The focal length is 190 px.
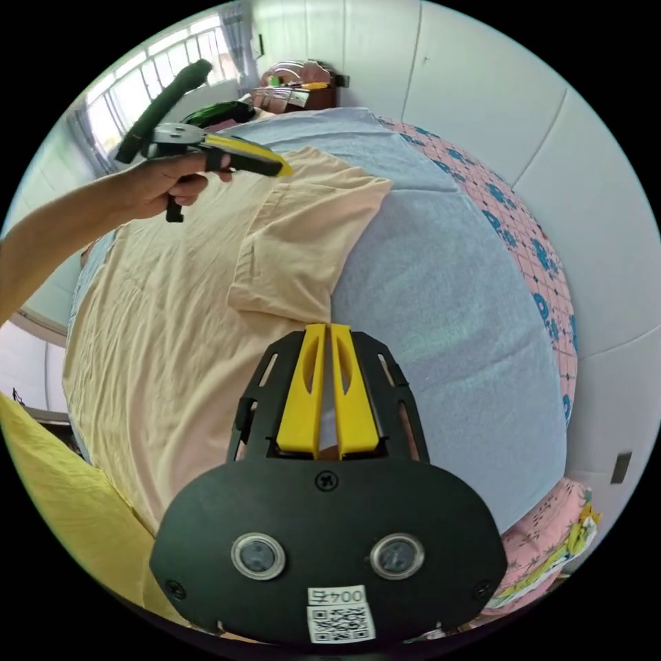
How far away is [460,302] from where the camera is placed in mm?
204

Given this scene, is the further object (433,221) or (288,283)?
(433,221)

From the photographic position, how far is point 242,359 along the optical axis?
17.9 cm

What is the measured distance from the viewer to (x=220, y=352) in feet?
0.61

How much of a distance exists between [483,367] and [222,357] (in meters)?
0.29

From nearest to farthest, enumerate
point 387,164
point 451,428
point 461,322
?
point 451,428 < point 461,322 < point 387,164

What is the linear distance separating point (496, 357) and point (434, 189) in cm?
30.8

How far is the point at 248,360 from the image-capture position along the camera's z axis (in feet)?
0.58

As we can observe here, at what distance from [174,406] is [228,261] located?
0.625 ft

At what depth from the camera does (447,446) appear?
0.529 ft

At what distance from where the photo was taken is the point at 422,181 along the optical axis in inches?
10.66

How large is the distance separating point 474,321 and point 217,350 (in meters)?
0.30

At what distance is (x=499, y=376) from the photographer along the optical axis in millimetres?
179

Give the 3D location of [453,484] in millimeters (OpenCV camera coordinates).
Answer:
(36, 45, 40)

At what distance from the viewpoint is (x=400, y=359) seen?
7.32 inches

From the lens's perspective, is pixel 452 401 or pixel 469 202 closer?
pixel 452 401

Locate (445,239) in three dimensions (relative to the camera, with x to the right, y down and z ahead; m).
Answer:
(0.163, -0.136, 0.230)

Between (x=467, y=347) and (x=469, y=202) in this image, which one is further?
(x=469, y=202)

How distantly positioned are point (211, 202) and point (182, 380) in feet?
1.00

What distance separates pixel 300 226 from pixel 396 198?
0.17 m

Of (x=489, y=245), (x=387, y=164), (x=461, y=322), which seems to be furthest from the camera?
(x=387, y=164)

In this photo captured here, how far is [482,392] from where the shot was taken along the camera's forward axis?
17.5cm

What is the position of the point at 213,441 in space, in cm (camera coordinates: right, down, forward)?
(-12.4, 11.1, 15.8)
